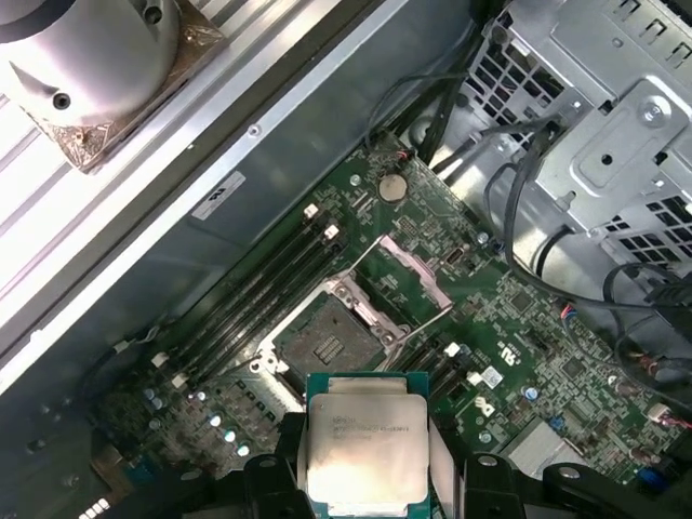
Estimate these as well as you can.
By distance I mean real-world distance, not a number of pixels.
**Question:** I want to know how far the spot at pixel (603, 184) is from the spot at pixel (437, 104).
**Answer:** About 14.7 centimeters apart.

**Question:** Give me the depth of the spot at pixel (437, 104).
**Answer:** Roughly 33.0 centimeters from the viewpoint.

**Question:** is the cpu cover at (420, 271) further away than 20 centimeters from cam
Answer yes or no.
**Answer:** yes

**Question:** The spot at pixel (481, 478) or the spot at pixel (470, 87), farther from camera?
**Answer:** The spot at pixel (470, 87) lies farther out.

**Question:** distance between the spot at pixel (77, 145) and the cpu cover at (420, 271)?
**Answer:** approx 28.6 centimeters

